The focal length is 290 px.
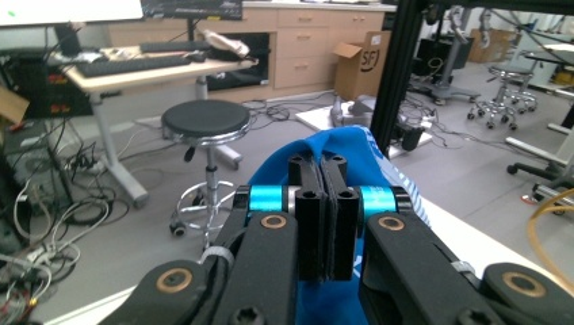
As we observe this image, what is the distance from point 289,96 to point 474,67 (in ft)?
10.73

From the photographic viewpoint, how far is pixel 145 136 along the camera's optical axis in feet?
6.76

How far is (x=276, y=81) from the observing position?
111.13 inches

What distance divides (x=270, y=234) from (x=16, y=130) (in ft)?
5.85

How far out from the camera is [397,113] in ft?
4.22

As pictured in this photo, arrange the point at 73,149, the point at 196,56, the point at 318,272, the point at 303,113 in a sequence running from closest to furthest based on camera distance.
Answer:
the point at 318,272, the point at 196,56, the point at 73,149, the point at 303,113

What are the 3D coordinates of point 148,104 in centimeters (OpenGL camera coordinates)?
(-85.3, 35.3, -179.7)

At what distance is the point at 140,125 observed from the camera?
87.00 inches

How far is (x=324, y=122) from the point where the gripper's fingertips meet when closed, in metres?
2.33

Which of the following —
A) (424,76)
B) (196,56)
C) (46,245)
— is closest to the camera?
(46,245)

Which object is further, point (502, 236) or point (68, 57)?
point (502, 236)

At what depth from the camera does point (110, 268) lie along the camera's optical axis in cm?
111.9

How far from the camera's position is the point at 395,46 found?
1150mm

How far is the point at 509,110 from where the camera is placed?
277.2 centimetres

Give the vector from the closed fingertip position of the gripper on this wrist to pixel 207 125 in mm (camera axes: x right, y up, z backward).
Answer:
(-278, 133, -879)

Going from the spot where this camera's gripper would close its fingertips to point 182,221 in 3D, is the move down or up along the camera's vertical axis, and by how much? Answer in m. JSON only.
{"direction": "down", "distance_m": 0.254}

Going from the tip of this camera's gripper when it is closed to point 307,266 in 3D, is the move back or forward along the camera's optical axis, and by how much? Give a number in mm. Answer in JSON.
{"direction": "back", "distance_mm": 26}

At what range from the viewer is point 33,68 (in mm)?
2015

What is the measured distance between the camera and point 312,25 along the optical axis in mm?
2732

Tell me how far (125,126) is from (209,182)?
1356 mm

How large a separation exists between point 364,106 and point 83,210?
6.072ft

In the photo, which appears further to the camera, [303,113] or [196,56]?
[303,113]

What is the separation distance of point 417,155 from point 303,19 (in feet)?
5.17

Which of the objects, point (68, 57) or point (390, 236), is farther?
point (68, 57)

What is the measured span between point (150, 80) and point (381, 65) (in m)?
2.28

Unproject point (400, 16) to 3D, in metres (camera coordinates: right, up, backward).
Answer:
(0.426, 0.550, -1.103)

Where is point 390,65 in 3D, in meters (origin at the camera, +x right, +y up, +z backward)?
(0.420, 0.394, -1.191)
